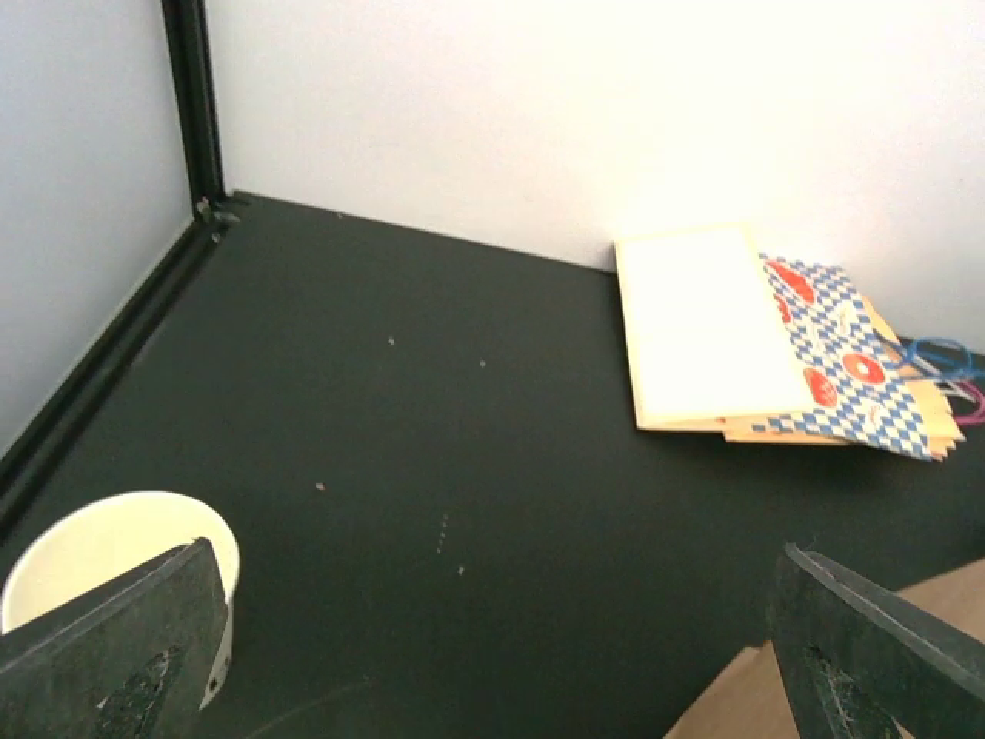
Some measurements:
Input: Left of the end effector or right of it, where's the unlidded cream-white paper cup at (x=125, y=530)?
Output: With the gripper as reference, the unlidded cream-white paper cup at (x=125, y=530) sits to the left.
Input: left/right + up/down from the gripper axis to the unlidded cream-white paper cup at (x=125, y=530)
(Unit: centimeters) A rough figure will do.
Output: To line the gripper up with the unlidded cream-white paper cup at (x=125, y=530) in its own frame, it should move 18 centimeters left and 12 centimeters down.
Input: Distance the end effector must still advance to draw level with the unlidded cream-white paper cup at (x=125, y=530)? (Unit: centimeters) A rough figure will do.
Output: For the fingertips to be even with the unlidded cream-white paper cup at (x=125, y=530), the arm must advance 15 centimeters.
